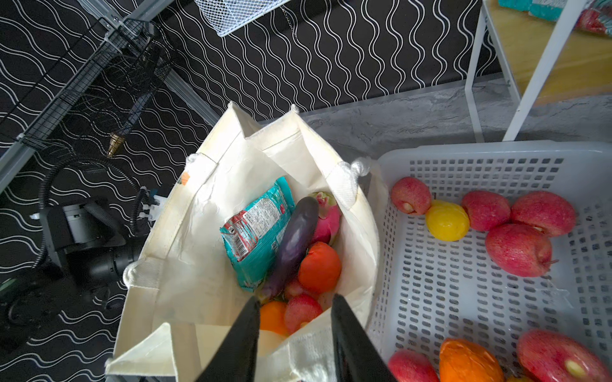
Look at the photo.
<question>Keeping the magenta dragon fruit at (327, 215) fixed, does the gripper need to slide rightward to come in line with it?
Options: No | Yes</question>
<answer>Yes</answer>
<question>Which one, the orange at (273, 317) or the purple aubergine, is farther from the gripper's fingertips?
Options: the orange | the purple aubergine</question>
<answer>the orange</answer>
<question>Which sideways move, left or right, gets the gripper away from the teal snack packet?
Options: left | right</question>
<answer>right</answer>
